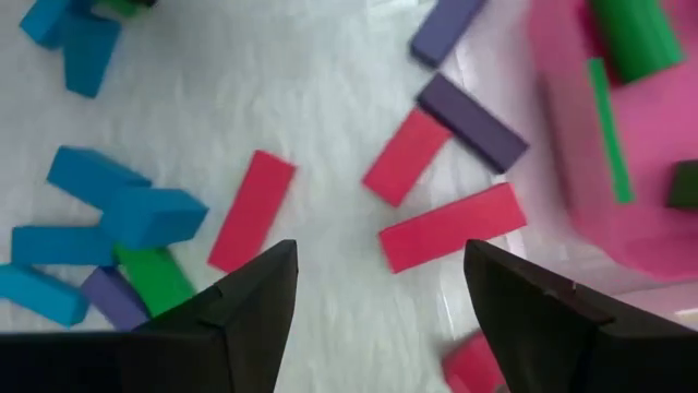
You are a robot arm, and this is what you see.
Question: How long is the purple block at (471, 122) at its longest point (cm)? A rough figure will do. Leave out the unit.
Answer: 7

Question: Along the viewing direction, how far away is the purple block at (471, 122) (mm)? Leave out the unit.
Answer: 225

